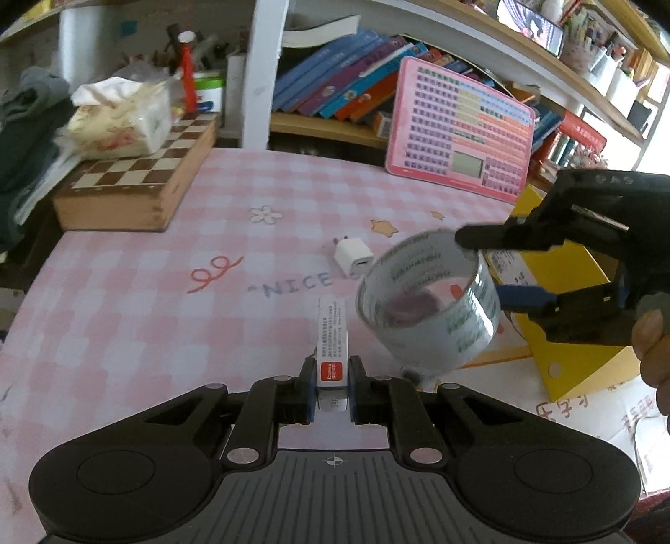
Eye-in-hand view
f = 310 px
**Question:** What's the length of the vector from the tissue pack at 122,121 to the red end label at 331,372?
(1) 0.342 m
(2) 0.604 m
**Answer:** 1

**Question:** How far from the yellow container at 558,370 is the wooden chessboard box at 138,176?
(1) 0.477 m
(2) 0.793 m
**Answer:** 1

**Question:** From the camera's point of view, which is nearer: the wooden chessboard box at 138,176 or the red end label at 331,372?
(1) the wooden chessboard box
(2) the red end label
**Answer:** 2

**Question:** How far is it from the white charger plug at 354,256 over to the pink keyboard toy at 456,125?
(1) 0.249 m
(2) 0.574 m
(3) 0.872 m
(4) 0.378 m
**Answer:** 4

